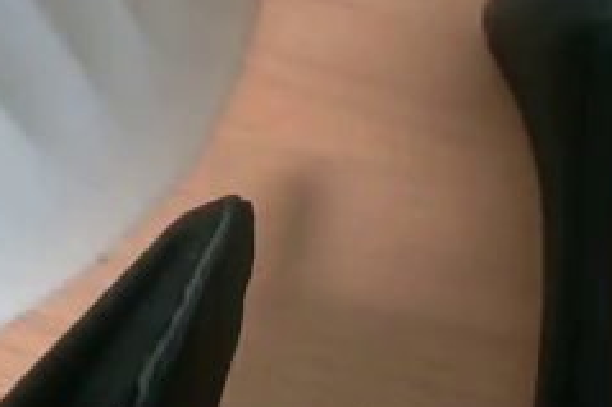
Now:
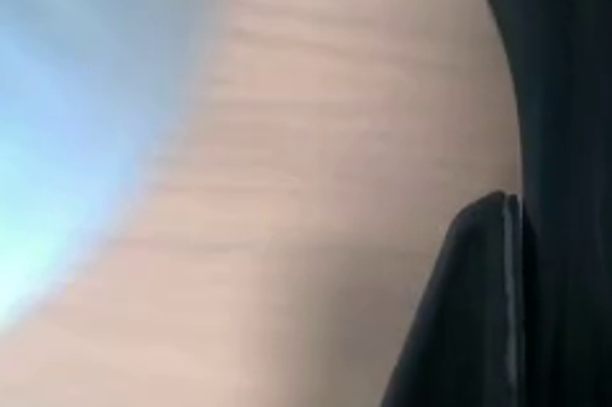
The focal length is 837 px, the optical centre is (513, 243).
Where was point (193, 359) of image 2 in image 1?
hidden
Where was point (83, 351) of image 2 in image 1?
hidden
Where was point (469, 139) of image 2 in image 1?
[485, 216]
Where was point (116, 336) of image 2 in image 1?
hidden
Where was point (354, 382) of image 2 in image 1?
out of view
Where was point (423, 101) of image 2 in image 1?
[443, 172]
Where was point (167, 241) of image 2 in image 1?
hidden
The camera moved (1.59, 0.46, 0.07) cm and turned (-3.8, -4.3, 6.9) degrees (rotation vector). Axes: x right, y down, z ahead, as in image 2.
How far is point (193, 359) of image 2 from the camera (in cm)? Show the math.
Same point in image 1: hidden, so can't triangulate
Estimated depth ≈ 16.6 cm
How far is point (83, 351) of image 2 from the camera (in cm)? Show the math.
Same point in image 1: hidden, so can't triangulate
Estimated depth ≈ 16.7 cm
